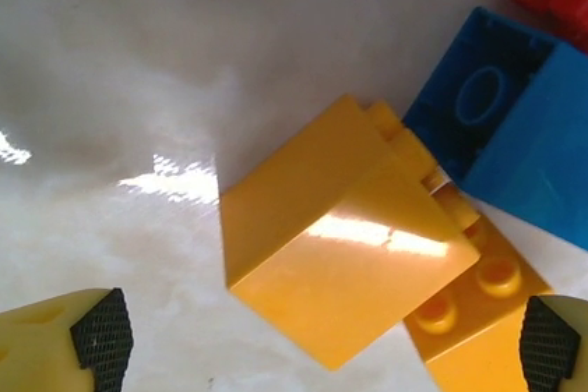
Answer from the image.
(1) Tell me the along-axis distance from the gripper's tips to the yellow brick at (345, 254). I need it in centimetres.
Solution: About 1.1 cm
